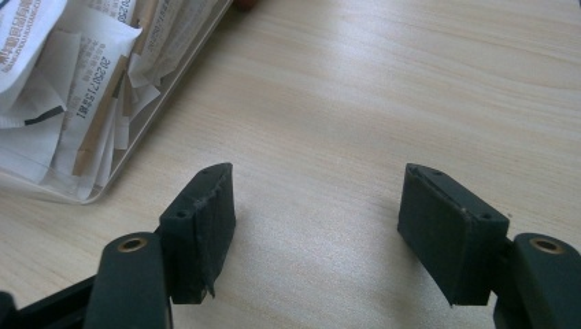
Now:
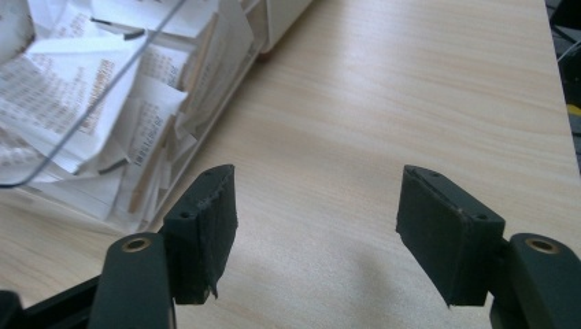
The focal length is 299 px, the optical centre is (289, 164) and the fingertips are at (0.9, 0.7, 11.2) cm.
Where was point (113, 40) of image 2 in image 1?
out of view
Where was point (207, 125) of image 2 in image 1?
[174, 76]
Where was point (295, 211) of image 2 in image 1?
[276, 175]
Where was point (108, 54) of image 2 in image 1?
out of view
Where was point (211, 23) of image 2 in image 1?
out of view
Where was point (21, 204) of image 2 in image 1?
out of view
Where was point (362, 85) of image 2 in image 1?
[358, 36]
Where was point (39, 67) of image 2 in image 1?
out of view
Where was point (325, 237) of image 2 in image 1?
[311, 205]
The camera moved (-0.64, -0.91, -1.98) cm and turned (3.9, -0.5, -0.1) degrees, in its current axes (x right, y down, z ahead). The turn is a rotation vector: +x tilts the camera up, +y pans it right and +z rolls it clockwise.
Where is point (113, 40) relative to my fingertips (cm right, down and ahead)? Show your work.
Same point in image 1: out of view, so can't triangulate
Depth by eye ≈ 12.7 cm
Right of the camera = (x - centre x) × depth / focal length = (113 - 289) × 12.7 / 299 = -7.5 cm
Down from the camera = (y - centre y) × depth / focal length = (40 - 164) × 12.7 / 299 = -5.3 cm
Offset = (right, down, depth) - fingertips = (-7.5, -5.3, 12.7) - (0.9, 0.7, 11.2) = (-8.4, -6.0, 1.5) cm
Would closing now pinch that exact spot? no
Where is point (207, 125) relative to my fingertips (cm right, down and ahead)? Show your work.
Same point in image 1: (174, 76)
Lens distortion: small
Without the rotation = (174, 76) rotated by (-3.9, 0.5, 0.1) degrees = (179, 98)
Parallax in x = 179 - 207 = -28 px
Pixels from centre = 179 - 289 = -110 px
Depth = (focal length × move right - pixels from centre × move ahead) / parallax = (299 × (-0.64) - (-110) × (-1.98)) / (-28) = (-191.36 - 217.8) / (-28) = -409.16 / (-28) = 14.6 cm
Right of the camera = (x - centre x) × depth / focal length = (207 - 289) × 14.6 / 299 = -4.0 cm
Down from the camera = (y - centre y) × depth / focal length = (125 - 164) × 14.6 / 299 = -1.9 cm
Offset = (right, down, depth) - fingertips = (-4.0, -1.9, 14.6) - (0.9, 0.7, 11.2) = (-4.9, -2.6, 3.4) cm
Would closing now pinch that exact spot? no
